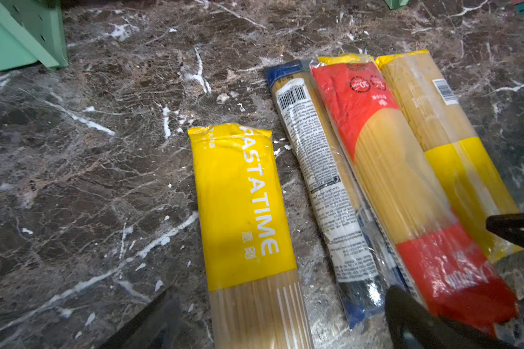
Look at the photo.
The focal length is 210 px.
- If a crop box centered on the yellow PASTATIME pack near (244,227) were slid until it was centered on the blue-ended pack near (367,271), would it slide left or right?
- Right.
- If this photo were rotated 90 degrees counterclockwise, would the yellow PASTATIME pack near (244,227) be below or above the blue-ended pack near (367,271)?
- Below.
